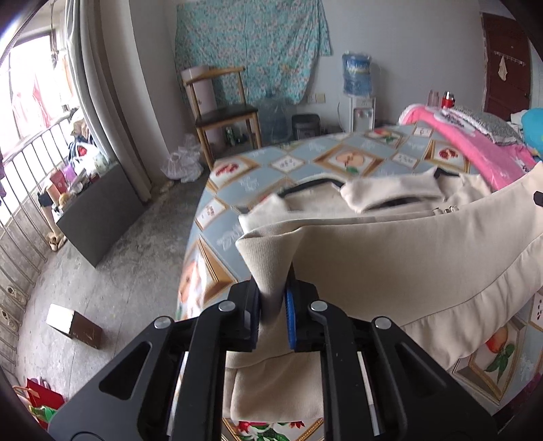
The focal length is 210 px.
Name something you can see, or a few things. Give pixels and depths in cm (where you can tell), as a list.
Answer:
- wooden chair (223, 112): 126.0 cm
- beige coat (390, 257): 13.6 cm
- water dispenser (357, 101)
- bed (305, 159): 47.6 cm
- barred window (30, 142)
- small box (73, 323)

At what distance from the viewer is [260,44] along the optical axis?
133.8cm

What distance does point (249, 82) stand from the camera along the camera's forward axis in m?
1.576

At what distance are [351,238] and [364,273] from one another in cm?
2.9

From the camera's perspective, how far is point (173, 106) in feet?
4.508

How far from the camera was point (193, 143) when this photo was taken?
155.3cm

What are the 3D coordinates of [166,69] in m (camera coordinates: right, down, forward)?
(-0.873, -1.206, 1.237)

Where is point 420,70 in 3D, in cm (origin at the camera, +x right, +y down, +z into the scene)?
(153.7, -151.6, 134.9)

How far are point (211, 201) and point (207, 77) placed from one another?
4.367 feet

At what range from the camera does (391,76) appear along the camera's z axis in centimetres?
145.6

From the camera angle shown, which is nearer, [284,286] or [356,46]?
[284,286]

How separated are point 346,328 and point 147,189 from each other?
1.604 metres

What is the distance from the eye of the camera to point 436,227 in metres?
0.139

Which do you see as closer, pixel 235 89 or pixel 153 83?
pixel 153 83

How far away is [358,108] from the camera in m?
1.541

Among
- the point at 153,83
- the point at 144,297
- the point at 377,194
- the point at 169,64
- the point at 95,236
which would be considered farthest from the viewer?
the point at 169,64

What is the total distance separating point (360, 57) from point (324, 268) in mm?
1863

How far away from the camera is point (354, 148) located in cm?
48.7
